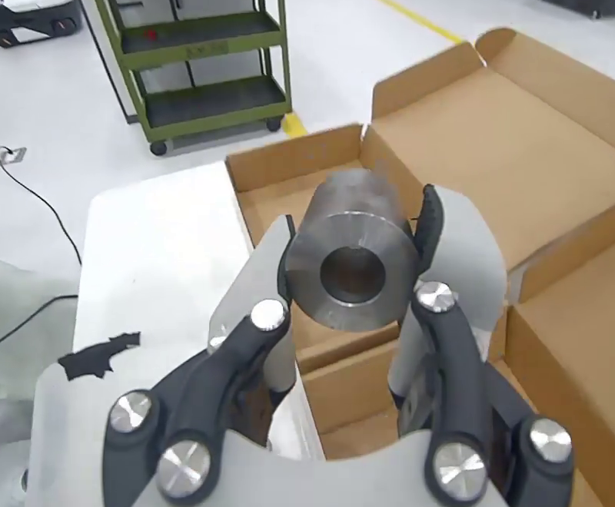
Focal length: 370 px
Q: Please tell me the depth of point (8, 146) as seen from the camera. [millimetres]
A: 1716 millimetres
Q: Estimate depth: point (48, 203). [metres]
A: 1.455 metres
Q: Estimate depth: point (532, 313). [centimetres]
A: 31.1 centimetres
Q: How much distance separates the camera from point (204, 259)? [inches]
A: 19.2 inches
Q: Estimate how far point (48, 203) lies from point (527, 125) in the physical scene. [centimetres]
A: 164.6 centimetres
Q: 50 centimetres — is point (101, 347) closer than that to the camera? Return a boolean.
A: true
